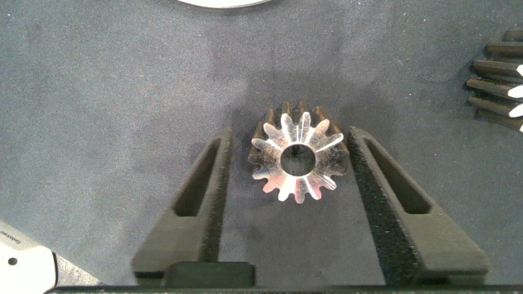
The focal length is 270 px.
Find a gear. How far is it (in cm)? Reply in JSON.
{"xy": [298, 154], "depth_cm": 11.7}
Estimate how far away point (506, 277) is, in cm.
15.6
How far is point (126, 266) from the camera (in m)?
0.177
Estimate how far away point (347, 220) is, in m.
0.150
